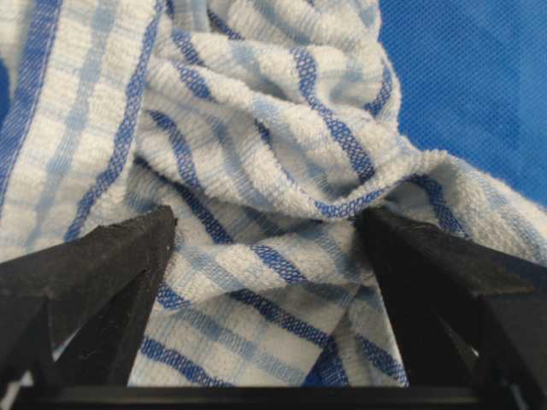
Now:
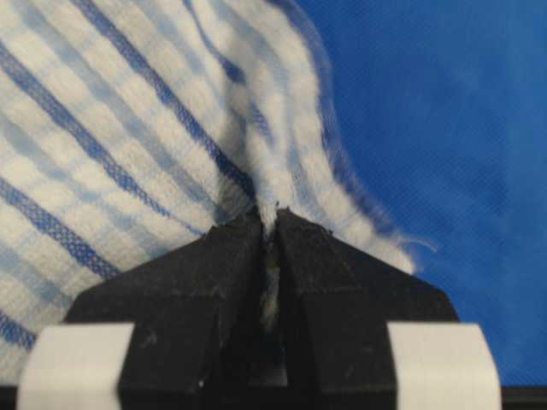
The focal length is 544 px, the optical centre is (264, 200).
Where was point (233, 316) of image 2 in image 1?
on the gripper
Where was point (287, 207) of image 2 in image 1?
moved
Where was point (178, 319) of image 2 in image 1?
on the gripper
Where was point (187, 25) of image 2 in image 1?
out of view
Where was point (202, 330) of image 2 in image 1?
on the gripper
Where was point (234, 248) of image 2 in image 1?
on the gripper
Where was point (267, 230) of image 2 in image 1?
moved
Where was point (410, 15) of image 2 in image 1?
out of view
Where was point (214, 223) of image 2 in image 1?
moved
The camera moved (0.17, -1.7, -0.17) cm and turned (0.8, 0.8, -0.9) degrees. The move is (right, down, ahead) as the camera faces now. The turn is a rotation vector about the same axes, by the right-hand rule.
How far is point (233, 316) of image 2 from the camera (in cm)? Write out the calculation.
Match in image 1: it moves with the camera, so can't triangulate
Estimated depth ≈ 10.8 cm
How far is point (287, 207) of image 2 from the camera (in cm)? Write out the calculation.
Match in image 1: it moved, so can't triangulate
Estimated depth ≈ 15.1 cm
